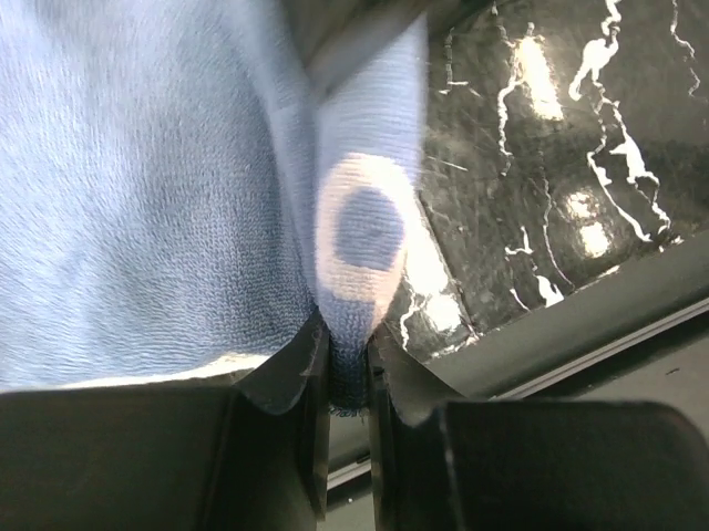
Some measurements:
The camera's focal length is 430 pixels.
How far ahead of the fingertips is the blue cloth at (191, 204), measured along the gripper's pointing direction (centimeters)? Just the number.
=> 2.6
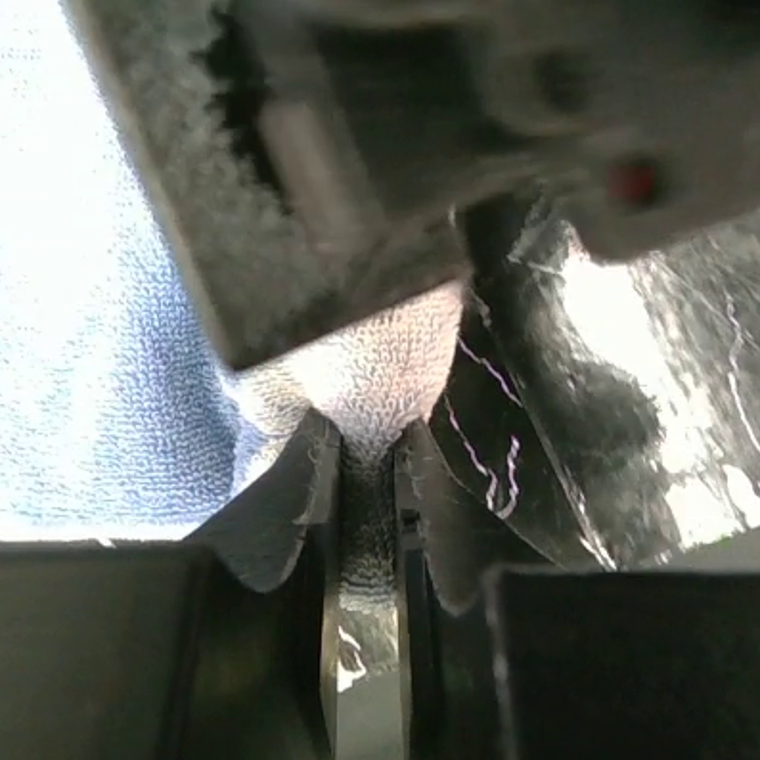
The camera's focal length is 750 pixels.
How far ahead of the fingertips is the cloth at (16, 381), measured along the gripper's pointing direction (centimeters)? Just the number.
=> 1.2
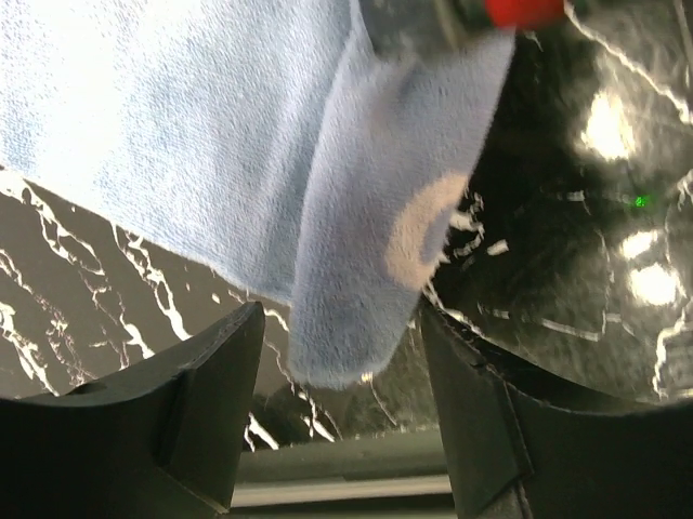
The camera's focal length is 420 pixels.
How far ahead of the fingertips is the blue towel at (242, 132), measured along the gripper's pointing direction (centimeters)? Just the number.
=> 3.5
